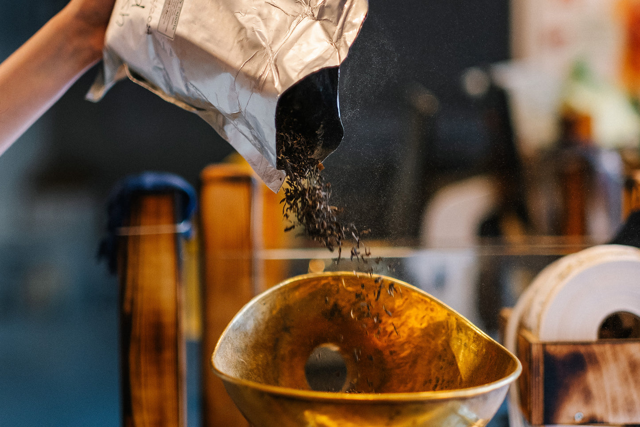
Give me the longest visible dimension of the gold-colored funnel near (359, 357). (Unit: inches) Tip to tip, the gold-colored funnel near (359, 357) measures about 10.2 in.
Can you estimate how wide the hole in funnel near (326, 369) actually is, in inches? The estimated width of the hole in funnel near (326, 369) is 1.7 in.
